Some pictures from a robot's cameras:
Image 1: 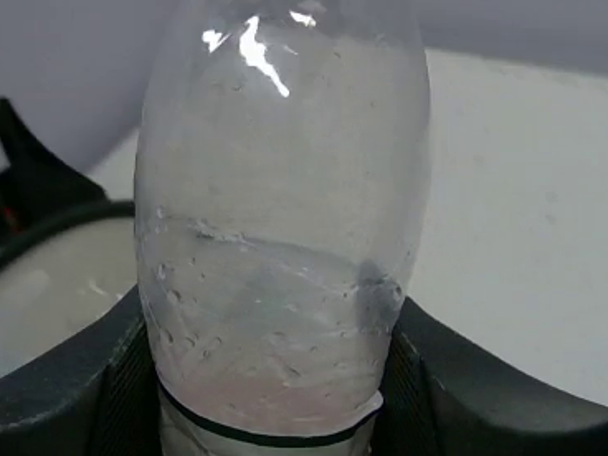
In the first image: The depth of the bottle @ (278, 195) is 9.4 cm.
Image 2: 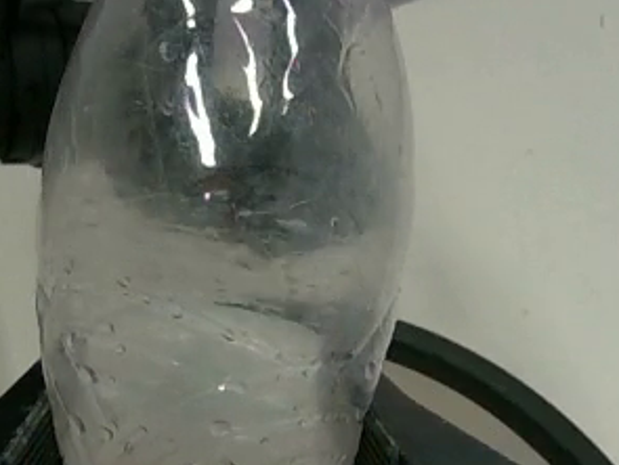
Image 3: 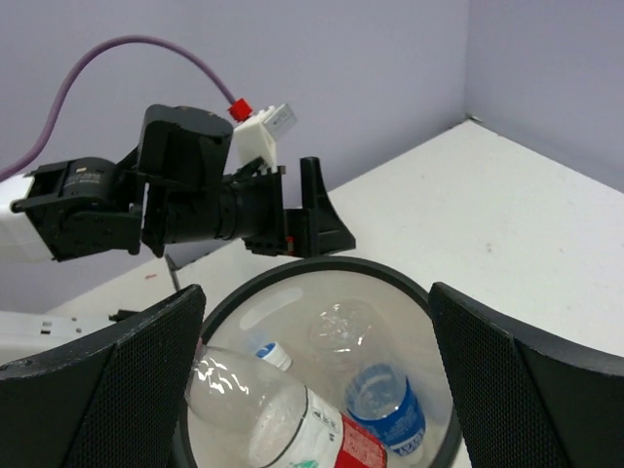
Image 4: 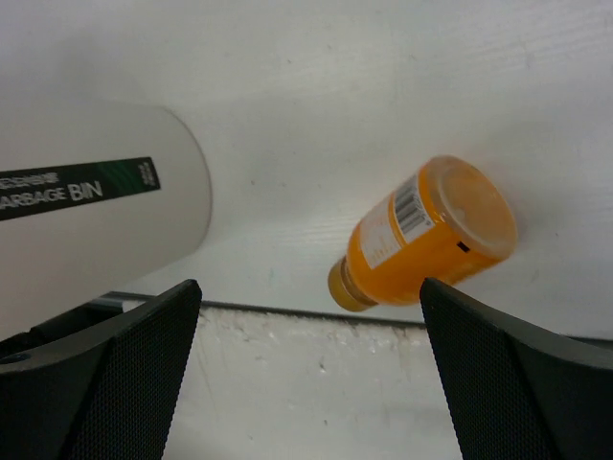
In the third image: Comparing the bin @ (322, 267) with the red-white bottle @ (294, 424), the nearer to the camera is the red-white bottle.
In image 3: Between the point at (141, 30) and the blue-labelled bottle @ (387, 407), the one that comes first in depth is the blue-labelled bottle @ (387, 407).
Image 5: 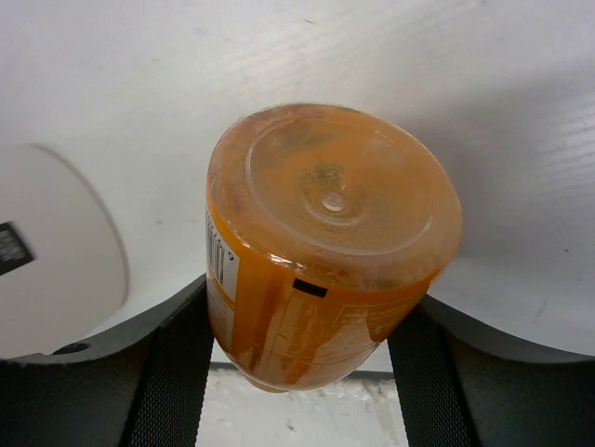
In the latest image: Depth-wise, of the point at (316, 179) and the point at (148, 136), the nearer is the point at (316, 179).
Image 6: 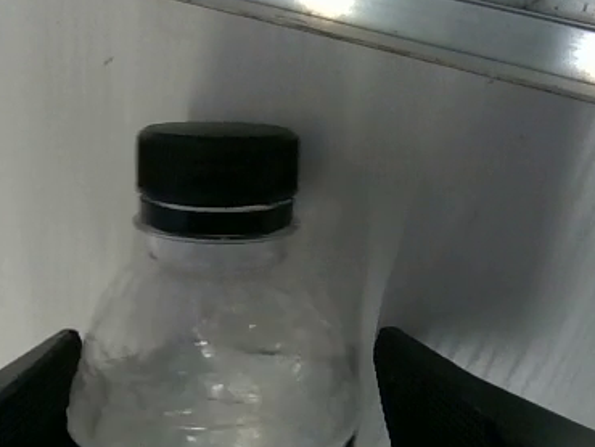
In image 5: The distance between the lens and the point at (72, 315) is 24.7 cm.
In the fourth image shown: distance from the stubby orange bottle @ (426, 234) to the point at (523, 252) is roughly 8.5 cm
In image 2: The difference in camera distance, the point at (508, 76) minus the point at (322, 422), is 50.6 cm.
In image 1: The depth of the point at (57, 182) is 49.8 cm.
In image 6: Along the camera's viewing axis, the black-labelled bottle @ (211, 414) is 10.9 cm out.
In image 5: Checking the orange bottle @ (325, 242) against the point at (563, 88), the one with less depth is the orange bottle @ (325, 242).
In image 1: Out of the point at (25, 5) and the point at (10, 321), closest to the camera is the point at (10, 321).
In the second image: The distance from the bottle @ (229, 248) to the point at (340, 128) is 1.8 cm.
